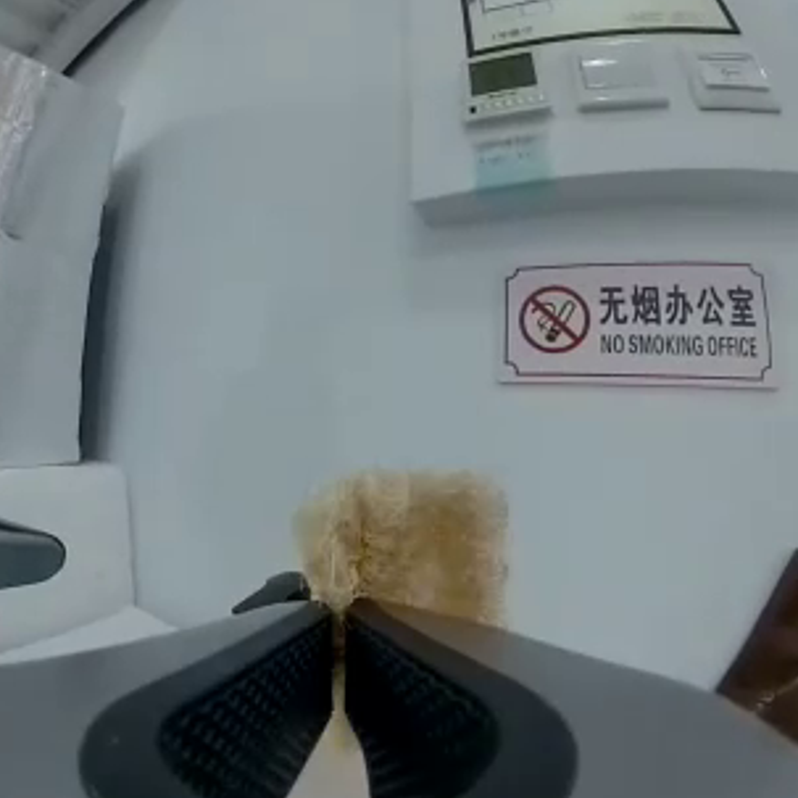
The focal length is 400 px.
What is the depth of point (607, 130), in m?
0.276
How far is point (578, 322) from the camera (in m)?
0.331
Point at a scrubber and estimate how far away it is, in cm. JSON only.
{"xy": [404, 535], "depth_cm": 11.6}
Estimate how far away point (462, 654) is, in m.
0.075
